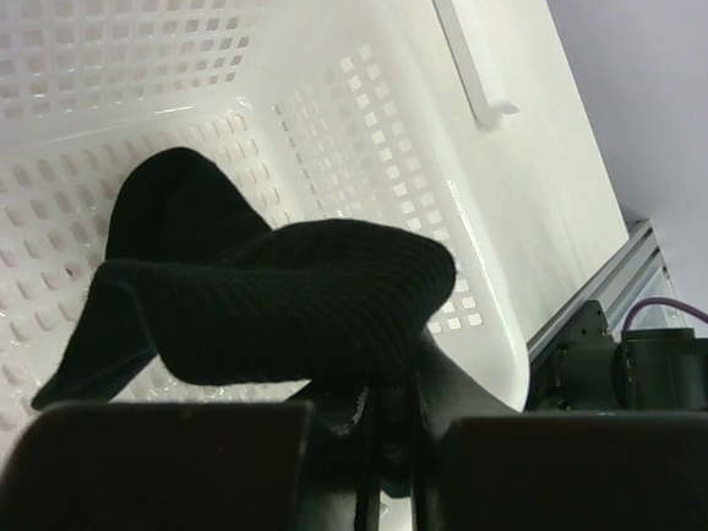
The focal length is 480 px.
Is the pointing axis of your fingers within 0.037 meters of the white basket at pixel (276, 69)? Reply YES or NO.
NO
Tell me how far into the scene the white basket sits, measured from the camera.
Looks like 0.275 meters.
